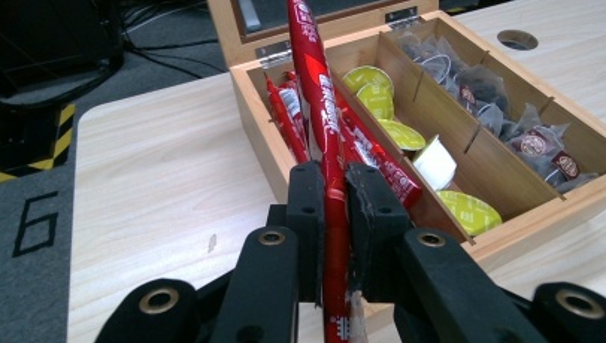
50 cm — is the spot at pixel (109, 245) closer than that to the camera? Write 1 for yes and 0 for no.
1
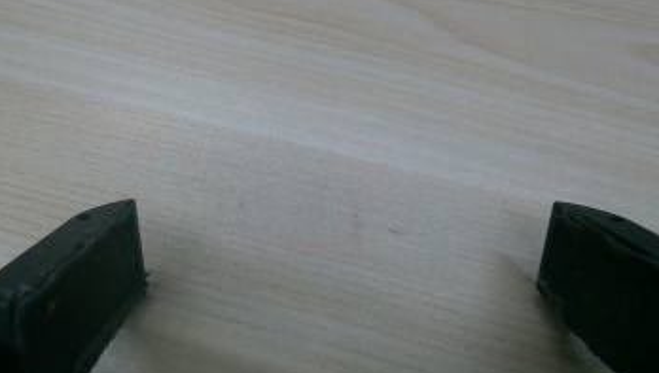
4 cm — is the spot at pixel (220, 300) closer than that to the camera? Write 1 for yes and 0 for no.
0
